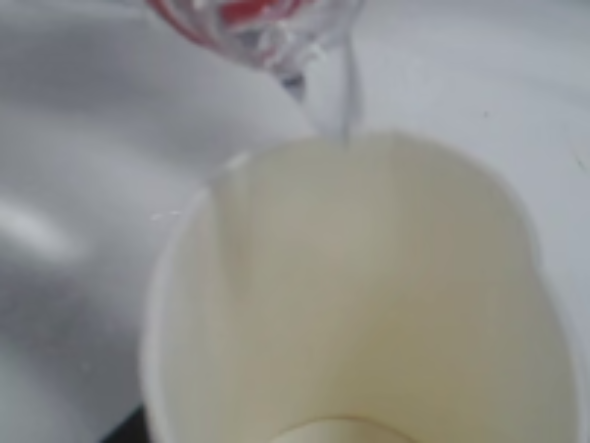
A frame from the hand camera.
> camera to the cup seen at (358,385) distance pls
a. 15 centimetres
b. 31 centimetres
a
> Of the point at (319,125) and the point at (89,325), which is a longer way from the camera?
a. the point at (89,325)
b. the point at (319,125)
b
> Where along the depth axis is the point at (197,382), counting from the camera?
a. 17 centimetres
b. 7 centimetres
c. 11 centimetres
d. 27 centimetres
c
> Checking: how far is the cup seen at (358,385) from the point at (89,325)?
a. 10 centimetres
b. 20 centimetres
a
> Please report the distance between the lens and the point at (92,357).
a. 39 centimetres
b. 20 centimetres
b
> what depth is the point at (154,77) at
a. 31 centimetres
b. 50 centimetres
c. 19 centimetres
a
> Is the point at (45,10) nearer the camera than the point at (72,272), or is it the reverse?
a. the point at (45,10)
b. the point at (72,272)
b
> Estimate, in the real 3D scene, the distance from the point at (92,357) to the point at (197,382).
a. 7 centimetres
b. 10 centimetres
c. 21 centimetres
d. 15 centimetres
b
